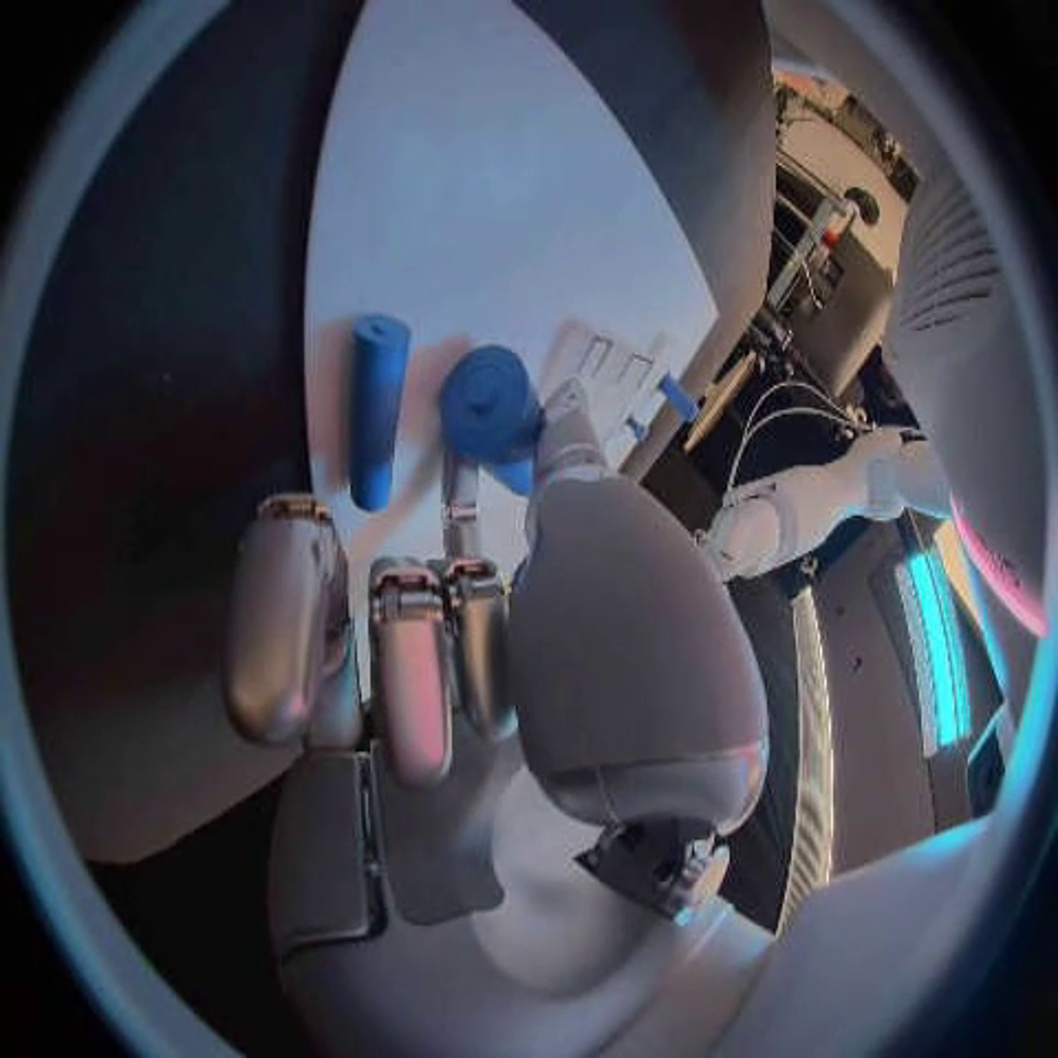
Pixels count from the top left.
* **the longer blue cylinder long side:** 5 centimeters
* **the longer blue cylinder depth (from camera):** 7 centimeters
